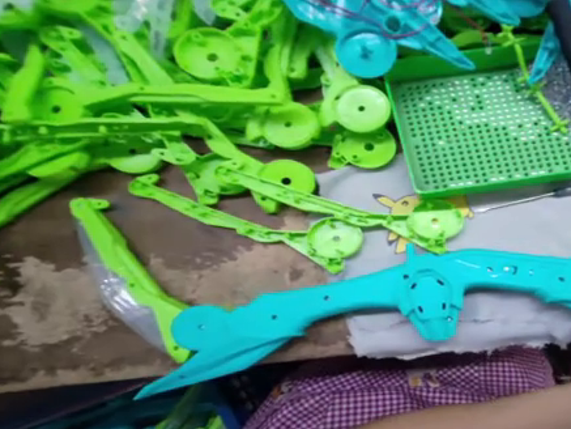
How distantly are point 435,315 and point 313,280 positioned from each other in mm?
114

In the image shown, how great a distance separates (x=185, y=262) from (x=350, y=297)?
0.507 feet

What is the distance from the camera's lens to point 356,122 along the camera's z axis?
348mm

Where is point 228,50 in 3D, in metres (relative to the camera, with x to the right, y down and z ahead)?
(-0.033, -0.154, 0.362)

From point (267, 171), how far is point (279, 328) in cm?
16.7

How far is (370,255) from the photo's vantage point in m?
0.347

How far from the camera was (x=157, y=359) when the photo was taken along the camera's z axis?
384 millimetres

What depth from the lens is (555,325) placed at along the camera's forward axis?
272mm

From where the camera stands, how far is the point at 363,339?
1.069 feet

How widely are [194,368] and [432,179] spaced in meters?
0.269

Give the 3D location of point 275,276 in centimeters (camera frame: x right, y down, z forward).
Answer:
(-0.9, 6.9, 37.1)

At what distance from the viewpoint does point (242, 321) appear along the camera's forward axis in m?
0.337

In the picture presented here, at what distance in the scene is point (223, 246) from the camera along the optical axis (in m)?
0.395

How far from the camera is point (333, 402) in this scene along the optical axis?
1.222ft

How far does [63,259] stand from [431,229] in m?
0.315

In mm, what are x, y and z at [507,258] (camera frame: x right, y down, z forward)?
(165, 41, 284)

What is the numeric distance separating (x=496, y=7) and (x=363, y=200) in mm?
211

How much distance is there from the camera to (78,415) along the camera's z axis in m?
0.932

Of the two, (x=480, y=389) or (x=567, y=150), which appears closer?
(x=567, y=150)
